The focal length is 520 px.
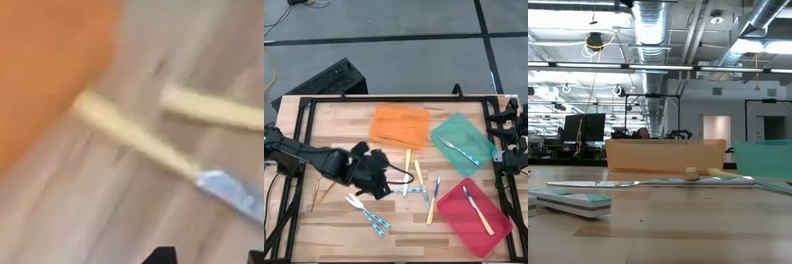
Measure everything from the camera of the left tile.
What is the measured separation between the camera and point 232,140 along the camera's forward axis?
0.374m

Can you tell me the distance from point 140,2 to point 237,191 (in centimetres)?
17.8

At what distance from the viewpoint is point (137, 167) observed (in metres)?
0.377

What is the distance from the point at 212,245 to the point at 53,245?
0.368ft

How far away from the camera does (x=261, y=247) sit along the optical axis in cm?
34.1

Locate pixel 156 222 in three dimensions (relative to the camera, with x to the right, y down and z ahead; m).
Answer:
(0.018, 0.064, 0.359)

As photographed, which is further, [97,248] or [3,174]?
[3,174]

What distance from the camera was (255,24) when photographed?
40.8 centimetres

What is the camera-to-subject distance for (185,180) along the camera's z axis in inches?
14.47

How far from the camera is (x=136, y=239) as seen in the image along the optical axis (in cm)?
35.6

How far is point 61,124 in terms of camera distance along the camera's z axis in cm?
40.0

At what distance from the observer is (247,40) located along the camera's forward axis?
1.326ft

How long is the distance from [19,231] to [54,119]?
0.089 m

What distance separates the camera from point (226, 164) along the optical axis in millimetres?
367

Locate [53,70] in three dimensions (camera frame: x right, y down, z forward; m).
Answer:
(-0.062, -0.047, 0.419)

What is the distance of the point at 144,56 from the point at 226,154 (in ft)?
0.342

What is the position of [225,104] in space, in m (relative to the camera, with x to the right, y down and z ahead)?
(0.069, -0.020, 0.380)

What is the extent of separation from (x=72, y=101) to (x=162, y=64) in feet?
0.248

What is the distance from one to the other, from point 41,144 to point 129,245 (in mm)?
104
